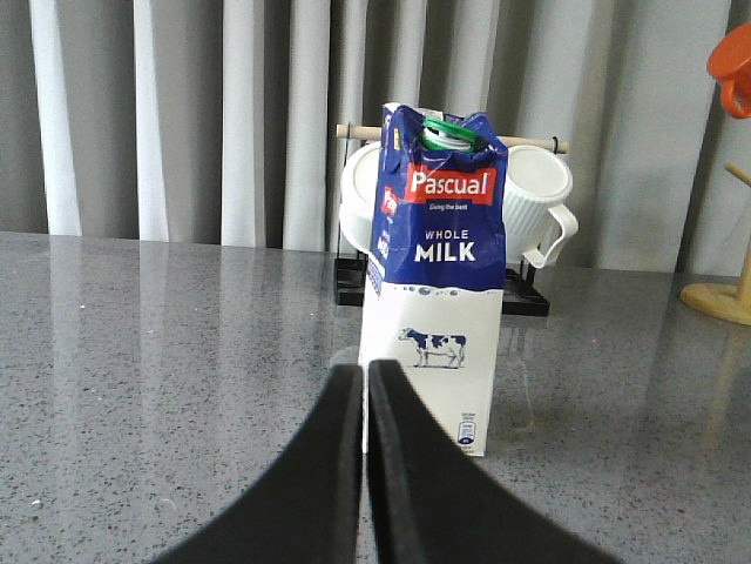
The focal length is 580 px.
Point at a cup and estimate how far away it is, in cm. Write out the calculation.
Pixel: (538, 179)
Edge pixels: (540, 148), (540, 267)
Size in the image = 267 - 148 = 119 px
Physical size ≈ 11.8 cm
Depth = focal length × physical size / size in the image = 580 × 11.8 / 119 = 57.5 cm
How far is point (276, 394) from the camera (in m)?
0.404
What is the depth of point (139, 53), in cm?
70.6
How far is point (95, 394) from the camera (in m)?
0.384
